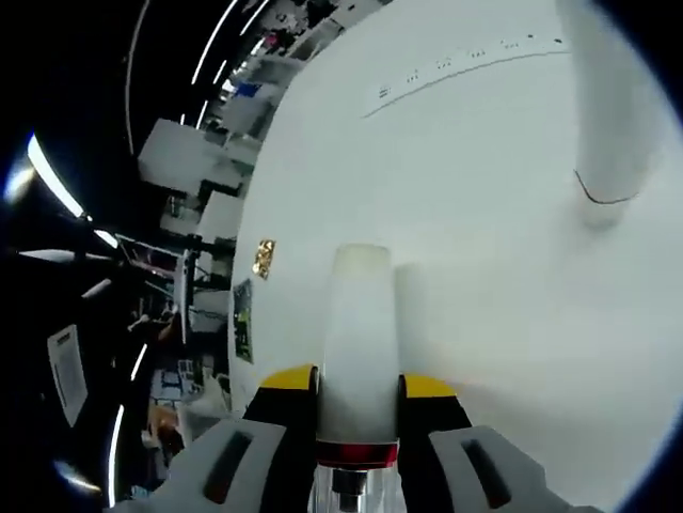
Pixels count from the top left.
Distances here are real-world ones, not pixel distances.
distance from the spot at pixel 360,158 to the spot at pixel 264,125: 244.7 centimetres
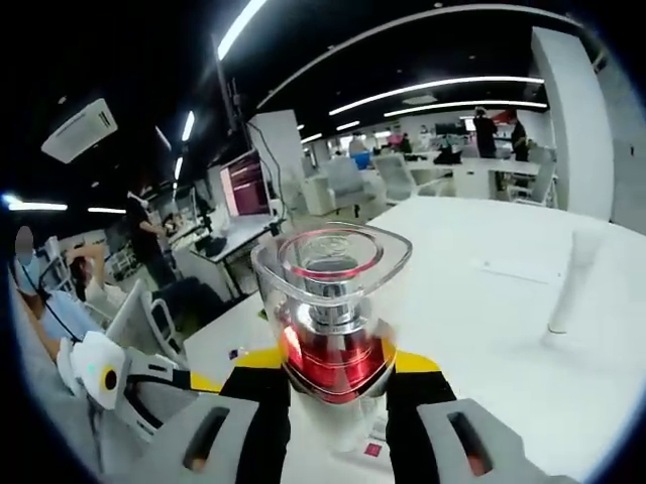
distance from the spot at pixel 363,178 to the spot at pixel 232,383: 284.5 centimetres
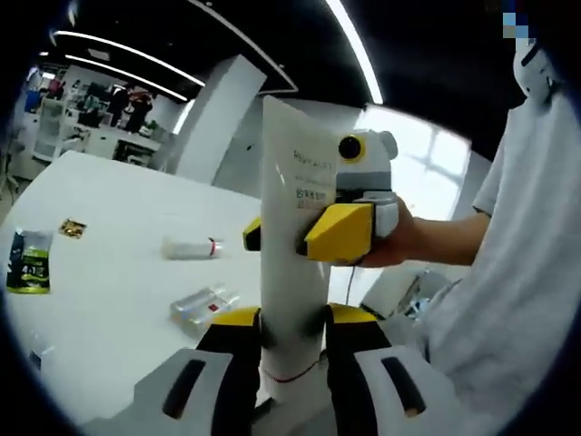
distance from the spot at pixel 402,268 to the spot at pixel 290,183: 243.4 centimetres
